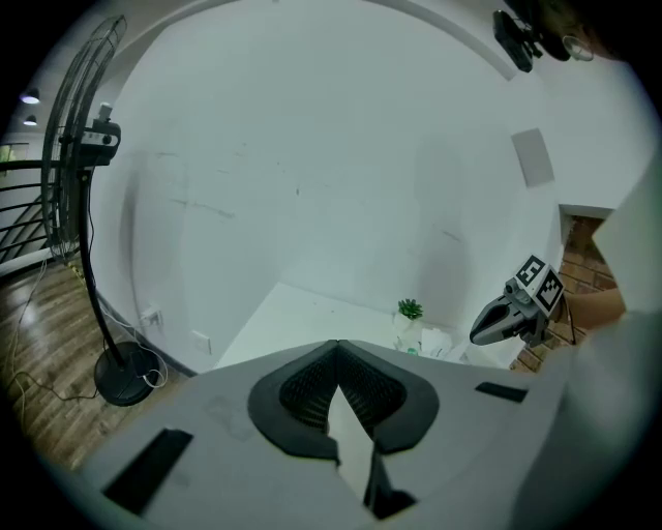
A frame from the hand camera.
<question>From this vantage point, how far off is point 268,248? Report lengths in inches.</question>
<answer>Roughly 16 inches.</answer>
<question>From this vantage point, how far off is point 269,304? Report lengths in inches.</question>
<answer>Roughly 12 inches.</answer>
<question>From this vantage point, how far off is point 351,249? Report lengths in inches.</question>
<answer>Roughly 16 inches.</answer>
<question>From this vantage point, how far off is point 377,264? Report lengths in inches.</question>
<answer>Roughly 17 inches.</answer>
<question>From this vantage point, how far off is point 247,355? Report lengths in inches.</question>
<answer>Roughly 7 inches.</answer>
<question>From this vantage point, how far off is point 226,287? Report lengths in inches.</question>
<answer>Roughly 17 inches.</answer>
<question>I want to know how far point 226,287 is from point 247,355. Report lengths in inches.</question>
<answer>About 13 inches apart.</answer>
